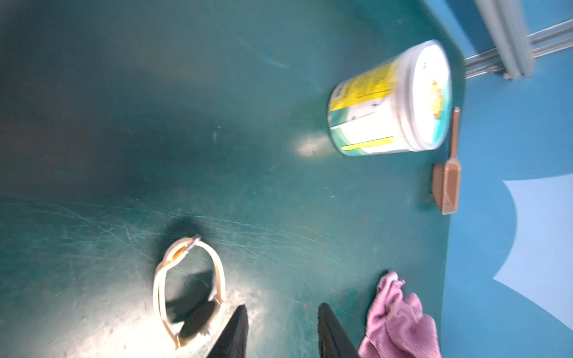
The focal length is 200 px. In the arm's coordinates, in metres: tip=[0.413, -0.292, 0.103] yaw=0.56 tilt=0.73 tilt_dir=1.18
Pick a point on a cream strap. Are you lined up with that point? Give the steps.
Cream strap: at (182, 246)
Going straight down, the gripper lands at: (220, 253)
Offset right in the picture ≈ -0.031 m
Offset up in the picture ≈ 0.013 m
Picture right, in the arm's axes = (cos(yaw), sin(yaw)) = (cos(0.56), sin(0.56)) = (0.847, 0.531)
Picture up, in the arm's axes = (-sin(yaw), cos(yaw)) = (-0.531, 0.847)
Move = offset right · picture right + offset up · picture up = -0.031 · (0.847, 0.531) + 0.013 · (-0.531, 0.847) = (-0.033, -0.005) m
Goal = tip + move = (0.413, -0.292) + (-0.033, -0.005) = (0.380, -0.297) m
Distance to move = √((-0.033)² + (-0.005)²) = 0.033 m
Lined up (within 0.02 m)? 0.033 ≥ 0.02, so no
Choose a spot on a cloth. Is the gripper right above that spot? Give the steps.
Cloth: at (400, 330)
Going straight down, the gripper lands at: (220, 253)
Offset right in the picture ≈ 0.240 m
Offset up in the picture ≈ -0.144 m
Picture right, in the arm's axes = (cos(yaw), sin(yaw)) = (cos(0.56), sin(0.56)) = (0.847, 0.531)
Picture up, in the arm's axes = (-sin(yaw), cos(yaw)) = (-0.531, 0.847)
Move = offset right · picture right + offset up · picture up = 0.240 · (0.847, 0.531) + (-0.144) · (-0.531, 0.847) = (0.280, 0.005) m
Goal = tip + move = (0.413, -0.292) + (0.280, 0.005) = (0.693, -0.287) m
Distance to move = √(0.280² + 0.005²) = 0.280 m
Lined up (within 0.02 m)? 0.280 ≥ 0.02, so no
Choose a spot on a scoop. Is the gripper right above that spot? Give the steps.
Scoop: at (446, 175)
Going straight down, the gripper lands at: (220, 253)
Offset right in the picture ≈ 0.435 m
Offset up in the picture ≈ 0.061 m
Picture right, in the arm's axes = (cos(yaw), sin(yaw)) = (cos(0.56), sin(0.56)) = (0.847, 0.531)
Picture up, in the arm's axes = (-sin(yaw), cos(yaw)) = (-0.531, 0.847)
Move = offset right · picture right + offset up · picture up = 0.435 · (0.847, 0.531) + 0.061 · (-0.531, 0.847) = (0.336, 0.283) m
Goal = tip + move = (0.413, -0.292) + (0.336, 0.283) = (0.749, -0.009) m
Distance to move = √(0.336² + 0.283²) = 0.439 m
Lined up (within 0.02 m)? 0.439 ≥ 0.02, so no
